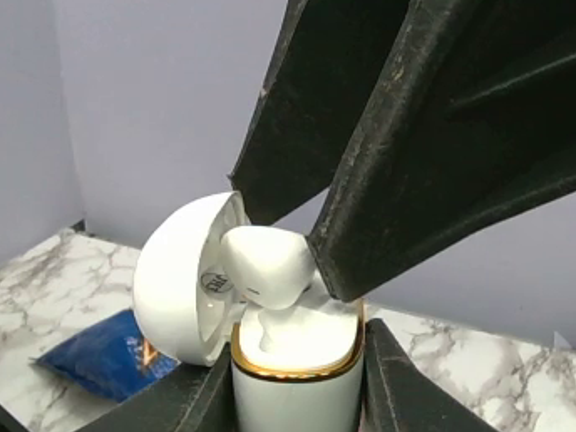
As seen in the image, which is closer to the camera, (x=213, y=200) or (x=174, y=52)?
(x=213, y=200)

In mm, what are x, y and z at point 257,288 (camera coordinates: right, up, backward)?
(-5, -13, -114)

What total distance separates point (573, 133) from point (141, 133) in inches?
31.20

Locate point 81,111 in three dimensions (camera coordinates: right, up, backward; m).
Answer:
(-0.274, 0.138, -0.899)

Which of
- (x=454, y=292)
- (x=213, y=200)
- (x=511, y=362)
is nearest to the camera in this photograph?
(x=213, y=200)

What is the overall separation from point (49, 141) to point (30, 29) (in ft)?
0.465

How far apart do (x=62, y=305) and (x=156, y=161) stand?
0.744ft

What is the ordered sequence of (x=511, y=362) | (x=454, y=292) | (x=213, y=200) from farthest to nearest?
(x=454, y=292)
(x=511, y=362)
(x=213, y=200)

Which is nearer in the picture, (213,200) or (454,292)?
(213,200)

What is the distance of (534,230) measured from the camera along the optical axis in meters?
0.692

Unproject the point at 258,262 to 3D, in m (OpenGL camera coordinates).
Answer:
(-0.005, -0.008, -0.115)

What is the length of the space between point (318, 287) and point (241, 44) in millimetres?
671

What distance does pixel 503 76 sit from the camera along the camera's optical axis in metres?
0.109

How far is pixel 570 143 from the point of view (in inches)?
4.77

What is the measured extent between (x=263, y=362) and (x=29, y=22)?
0.825 metres

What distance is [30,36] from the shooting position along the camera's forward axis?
2.722ft

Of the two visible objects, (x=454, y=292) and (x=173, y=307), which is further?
(x=454, y=292)

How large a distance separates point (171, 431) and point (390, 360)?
4.3 cm

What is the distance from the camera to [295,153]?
148mm

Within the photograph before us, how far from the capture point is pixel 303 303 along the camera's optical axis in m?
0.117

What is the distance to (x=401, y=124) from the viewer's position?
0.105 m

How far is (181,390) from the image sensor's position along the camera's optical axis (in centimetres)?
10.0

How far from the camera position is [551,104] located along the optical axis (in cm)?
11.7
